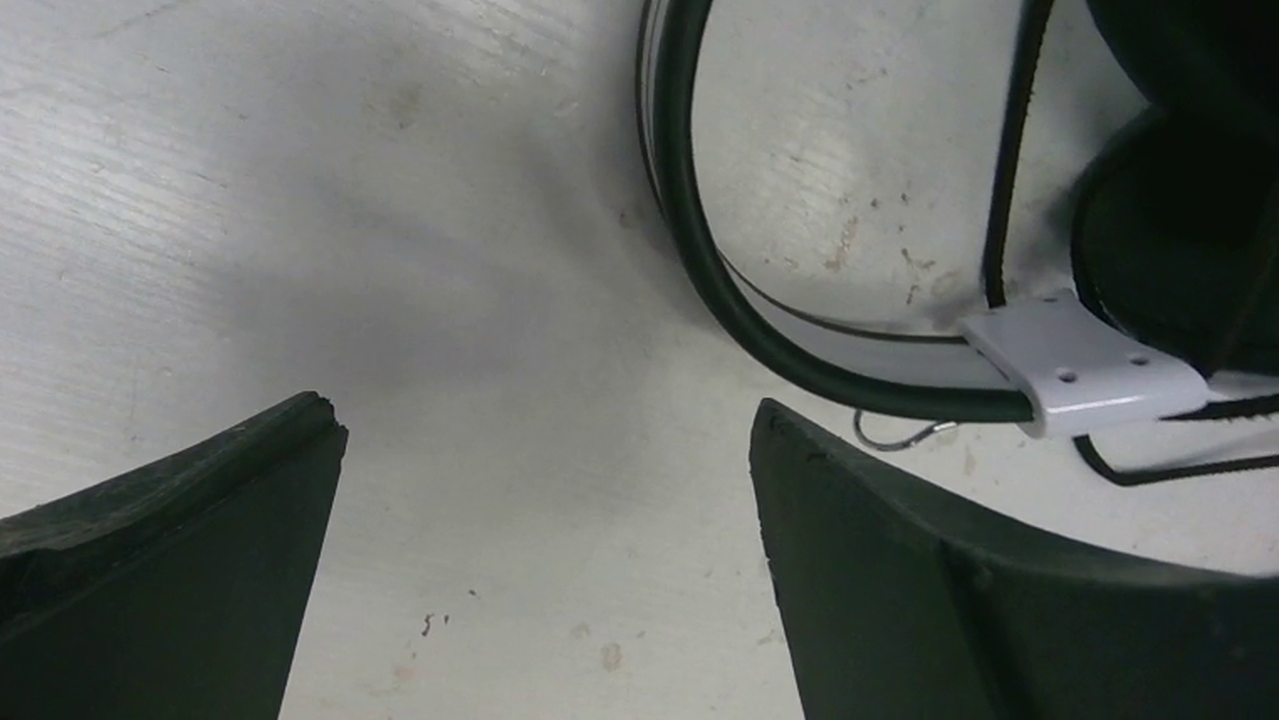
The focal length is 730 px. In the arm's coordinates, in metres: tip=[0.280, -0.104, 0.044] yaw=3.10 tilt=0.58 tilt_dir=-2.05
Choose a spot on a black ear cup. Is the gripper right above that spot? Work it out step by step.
Black ear cup: at (1177, 183)
Where the gripper would land: (505, 343)
Error right in the picture ≈ 0.164 m
Error up in the picture ≈ 0.040 m
Picture right, in the arm's axes = (cos(yaw), sin(yaw)) = (cos(3.10), sin(3.10)) = (-0.999, 0.042)
Picture up, in the arm's axes = (-sin(yaw), cos(yaw)) = (-0.042, -0.999)
Move = error right * picture right + error up * picture up = 0.164 * (-0.999, 0.042) + 0.040 * (-0.042, -0.999) = (-0.166, -0.033) m
Target = tip + move = (0.280, -0.104) + (-0.166, -0.033) = (0.114, -0.137) m
Distance to move = sqrt((-0.166)^2 + (-0.033)^2) = 0.169 m
Lined up (within 0.02 m)? 0.169 >= 0.02, so no
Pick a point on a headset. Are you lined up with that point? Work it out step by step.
Headset: at (1068, 366)
Where the gripper would land: (505, 343)
Error right in the picture ≈ 0.124 m
Error up in the picture ≈ 0.001 m
Picture right, in the arm's axes = (cos(yaw), sin(yaw)) = (cos(3.10), sin(3.10)) = (-0.999, 0.042)
Picture up, in the arm's axes = (-sin(yaw), cos(yaw)) = (-0.042, -0.999)
Move = error right * picture right + error up * picture up = 0.124 * (-0.999, 0.042) + 0.001 * (-0.042, -0.999) = (-0.124, 0.004) m
Target = tip + move = (0.280, -0.104) + (-0.124, 0.004) = (0.156, -0.100) m
Distance to move = sqrt((-0.124)^2 + 0.004^2) = 0.124 m
Lined up (within 0.02 m)? 0.124 >= 0.02, so no
